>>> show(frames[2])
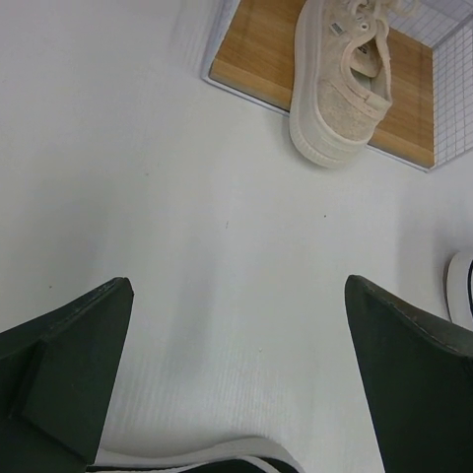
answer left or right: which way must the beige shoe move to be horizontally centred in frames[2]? left
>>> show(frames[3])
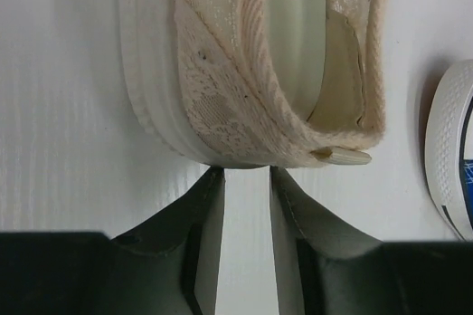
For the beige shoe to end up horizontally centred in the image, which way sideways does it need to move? left
